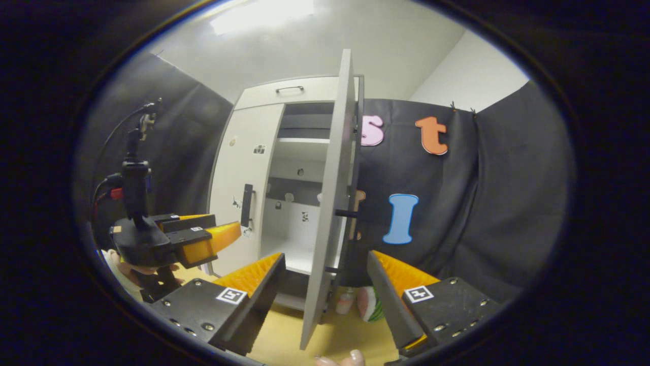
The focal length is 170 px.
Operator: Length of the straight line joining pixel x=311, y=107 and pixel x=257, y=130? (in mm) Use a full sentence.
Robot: Measured in 3D, the distance from pixel x=311, y=107 to pixel x=257, y=130 is 206 millimetres.
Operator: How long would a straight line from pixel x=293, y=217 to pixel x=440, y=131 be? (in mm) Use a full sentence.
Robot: From pixel x=293, y=217 to pixel x=440, y=131 it is 936 millimetres.
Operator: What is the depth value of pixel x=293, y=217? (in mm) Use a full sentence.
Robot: Pixel x=293, y=217 has a depth from the camera of 733 millimetres.
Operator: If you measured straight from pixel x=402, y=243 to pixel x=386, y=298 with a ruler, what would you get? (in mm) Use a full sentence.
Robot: distance from pixel x=402, y=243 to pixel x=386, y=298 is roughly 764 millimetres
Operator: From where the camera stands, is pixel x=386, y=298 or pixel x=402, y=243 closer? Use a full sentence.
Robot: Of pixel x=386, y=298 and pixel x=402, y=243, the camera is closer to pixel x=386, y=298.
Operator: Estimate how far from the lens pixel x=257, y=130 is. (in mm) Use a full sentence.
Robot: The camera sees pixel x=257, y=130 at a depth of 479 millimetres.
